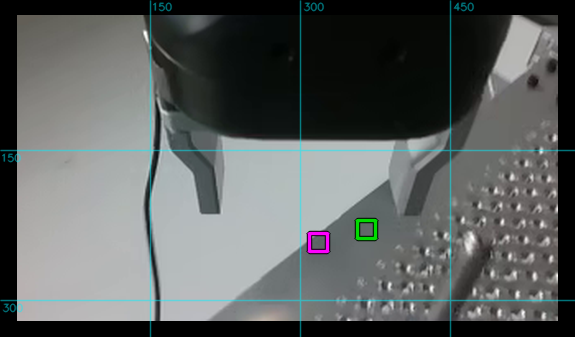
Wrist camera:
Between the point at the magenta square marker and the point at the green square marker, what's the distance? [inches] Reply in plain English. Between the point at the magenta square marker and the point at the green square marker, the distance is 1.5 inches.
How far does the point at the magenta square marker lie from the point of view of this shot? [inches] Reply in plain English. The camera's distance to the point at the magenta square marker comes out to 14.7 inches.
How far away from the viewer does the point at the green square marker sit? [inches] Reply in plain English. The distance between the lens and the point at the green square marker is 14.9 inches.
